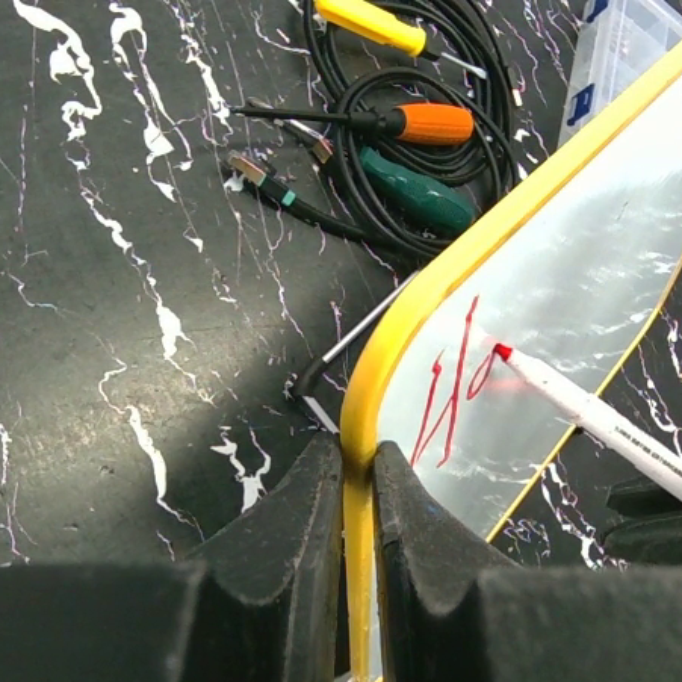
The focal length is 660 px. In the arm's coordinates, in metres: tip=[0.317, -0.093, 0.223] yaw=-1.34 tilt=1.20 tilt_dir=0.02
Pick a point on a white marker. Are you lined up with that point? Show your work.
White marker: at (579, 404)
Going straight down, the gripper lands at: (162, 504)
Gap right in the picture ~ 0.068 m
Gap up in the picture ~ 0.016 m
Picture right, in the arm's axes = (cos(yaw), sin(yaw)) = (cos(-1.34), sin(-1.34)) = (0.229, -0.973)
Picture up, in the arm's axes = (-sin(yaw), cos(yaw)) = (0.973, 0.229)
Move = gap right * picture right + gap up * picture up = 0.068 * (0.229, -0.973) + 0.016 * (0.973, 0.229) = (0.031, -0.062) m
New position = tip + move = (0.317, -0.093) + (0.031, -0.062) = (0.348, -0.155) m
Length of the move = sqrt(0.031**2 + (-0.062)**2) = 0.069 m
Lined up (within 0.02 m)? 0.069 >= 0.02, so no
